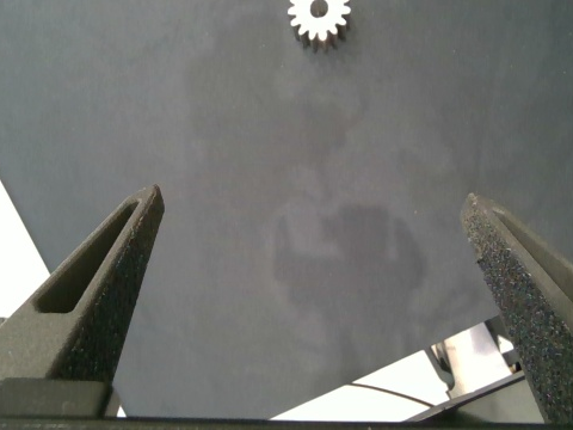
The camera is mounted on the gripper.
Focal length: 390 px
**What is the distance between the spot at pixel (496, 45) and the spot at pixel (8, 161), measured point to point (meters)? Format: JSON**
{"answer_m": 0.48}

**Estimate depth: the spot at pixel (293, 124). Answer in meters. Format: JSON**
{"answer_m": 0.36}

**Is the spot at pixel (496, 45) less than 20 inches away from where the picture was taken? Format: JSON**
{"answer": true}

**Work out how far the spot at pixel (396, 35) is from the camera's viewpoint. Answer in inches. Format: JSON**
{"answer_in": 13}

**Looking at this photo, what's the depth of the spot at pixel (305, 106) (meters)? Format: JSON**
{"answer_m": 0.36}

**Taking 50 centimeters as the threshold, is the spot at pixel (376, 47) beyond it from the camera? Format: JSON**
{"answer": false}

